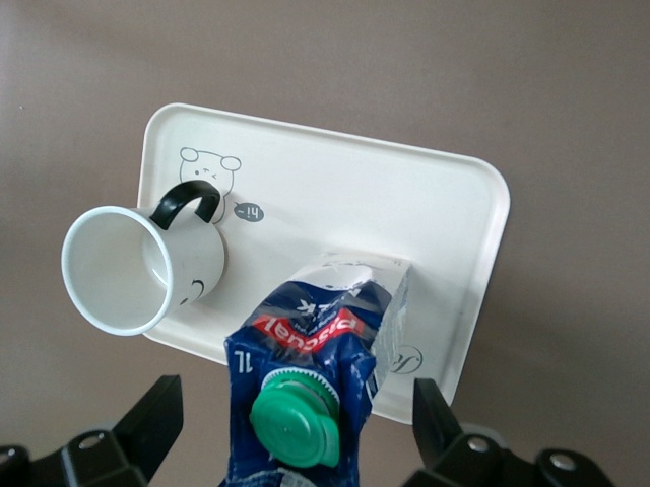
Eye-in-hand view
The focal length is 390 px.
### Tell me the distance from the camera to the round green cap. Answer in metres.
0.132 m

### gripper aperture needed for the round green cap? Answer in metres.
0.031 m

